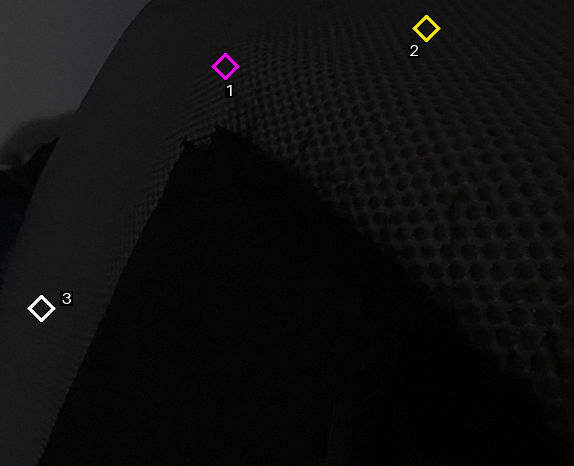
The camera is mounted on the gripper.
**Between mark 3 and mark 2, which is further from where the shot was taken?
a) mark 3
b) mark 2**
a

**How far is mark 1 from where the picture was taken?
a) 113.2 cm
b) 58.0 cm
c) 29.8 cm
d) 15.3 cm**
c

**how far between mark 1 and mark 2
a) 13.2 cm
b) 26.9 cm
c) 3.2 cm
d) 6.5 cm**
a

